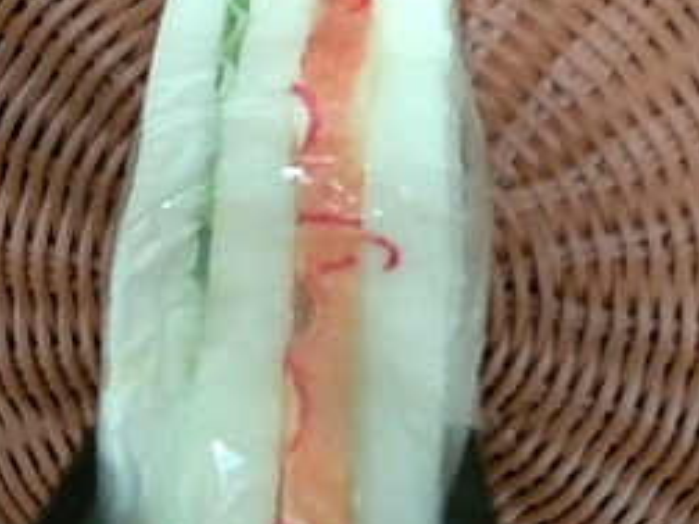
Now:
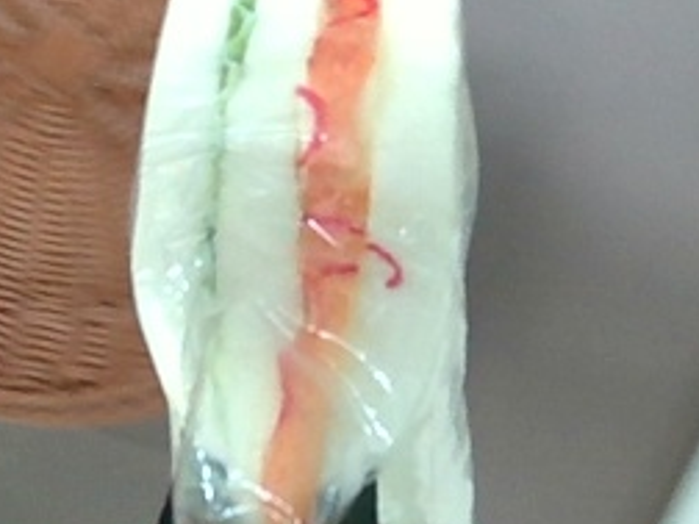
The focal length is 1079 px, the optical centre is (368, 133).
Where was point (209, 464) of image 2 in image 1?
moved
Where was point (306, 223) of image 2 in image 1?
moved
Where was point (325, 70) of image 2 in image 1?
moved
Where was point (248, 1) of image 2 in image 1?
moved
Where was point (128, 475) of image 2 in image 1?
out of view
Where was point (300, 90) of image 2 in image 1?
moved
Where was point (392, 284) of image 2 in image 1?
moved
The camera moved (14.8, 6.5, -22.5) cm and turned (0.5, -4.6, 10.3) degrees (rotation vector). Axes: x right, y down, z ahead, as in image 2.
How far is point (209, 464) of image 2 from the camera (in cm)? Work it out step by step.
In image 1: it moved, so can't triangulate
Depth: about 12.9 cm
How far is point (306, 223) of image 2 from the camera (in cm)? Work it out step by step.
In image 1: it moved, so can't triangulate
Depth: about 14.1 cm
